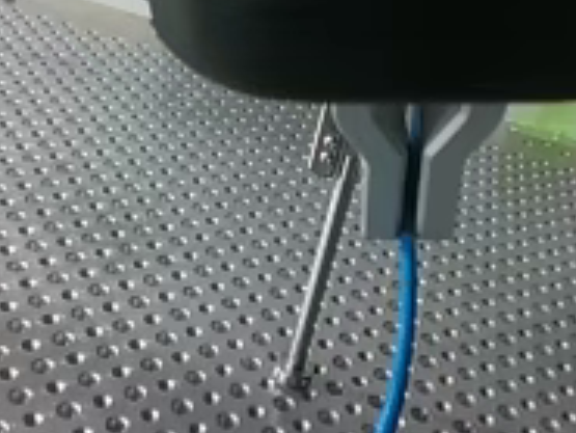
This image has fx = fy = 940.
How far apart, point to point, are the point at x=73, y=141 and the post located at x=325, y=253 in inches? 9.5 inches.
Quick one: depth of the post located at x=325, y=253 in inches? 15.4 inches.
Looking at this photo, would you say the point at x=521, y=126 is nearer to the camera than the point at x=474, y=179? No.
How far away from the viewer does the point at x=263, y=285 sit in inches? 19.1 inches.
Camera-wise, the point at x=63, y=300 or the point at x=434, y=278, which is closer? The point at x=63, y=300.
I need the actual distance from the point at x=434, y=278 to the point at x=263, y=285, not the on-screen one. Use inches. 4.1 inches.
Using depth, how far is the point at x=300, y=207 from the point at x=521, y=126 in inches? 10.9 inches.
